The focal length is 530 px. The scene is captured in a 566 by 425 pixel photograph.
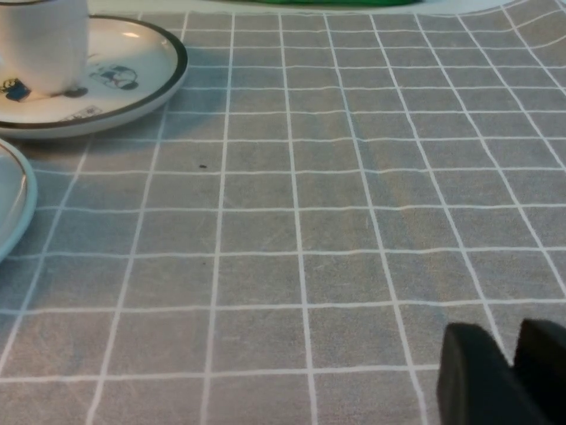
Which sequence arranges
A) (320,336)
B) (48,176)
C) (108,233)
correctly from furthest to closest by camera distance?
(48,176) > (108,233) > (320,336)

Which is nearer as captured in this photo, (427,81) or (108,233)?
(108,233)

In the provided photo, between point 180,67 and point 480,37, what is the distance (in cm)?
30.4

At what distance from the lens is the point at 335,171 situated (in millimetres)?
368

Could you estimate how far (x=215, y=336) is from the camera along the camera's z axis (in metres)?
0.27

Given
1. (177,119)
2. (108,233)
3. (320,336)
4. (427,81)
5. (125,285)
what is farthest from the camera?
(427,81)

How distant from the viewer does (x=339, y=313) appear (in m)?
0.28

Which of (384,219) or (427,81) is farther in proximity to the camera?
(427,81)

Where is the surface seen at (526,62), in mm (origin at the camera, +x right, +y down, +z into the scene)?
(227, -140, 496)

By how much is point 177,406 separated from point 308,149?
211 millimetres

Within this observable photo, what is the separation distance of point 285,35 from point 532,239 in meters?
0.32

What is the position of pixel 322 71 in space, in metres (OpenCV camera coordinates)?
(0.035, -0.126, 0.478)

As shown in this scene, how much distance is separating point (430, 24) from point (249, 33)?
18.8 centimetres

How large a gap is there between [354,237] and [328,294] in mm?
48

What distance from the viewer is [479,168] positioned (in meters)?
0.37

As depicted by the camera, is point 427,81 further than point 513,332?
Yes

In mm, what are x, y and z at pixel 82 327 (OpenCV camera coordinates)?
(-99, 57, 270)

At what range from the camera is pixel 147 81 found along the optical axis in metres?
0.44

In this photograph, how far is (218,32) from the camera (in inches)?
20.98

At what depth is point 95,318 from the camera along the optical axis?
27.4 centimetres

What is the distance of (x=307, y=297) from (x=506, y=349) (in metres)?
0.10

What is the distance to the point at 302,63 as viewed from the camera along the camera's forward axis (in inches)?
19.18

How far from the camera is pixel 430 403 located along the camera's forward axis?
0.24 meters
